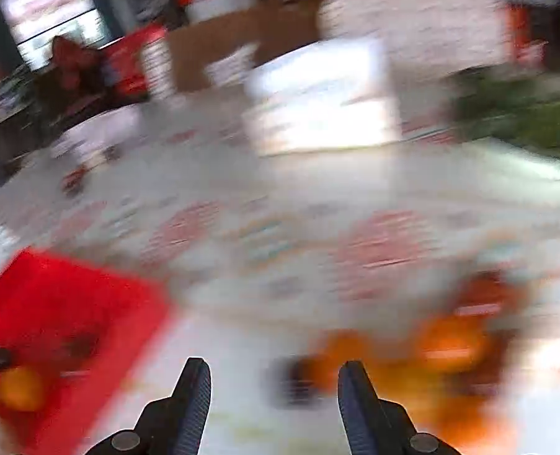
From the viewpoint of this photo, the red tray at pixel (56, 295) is 32 centimeters away.
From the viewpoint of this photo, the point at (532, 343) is 18 centimeters away.
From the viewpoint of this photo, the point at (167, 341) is 25 centimeters away.
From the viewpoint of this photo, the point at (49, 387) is 23 centimeters away.
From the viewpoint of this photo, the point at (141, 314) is 23 centimeters away.
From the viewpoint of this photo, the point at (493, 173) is 30 centimeters away.
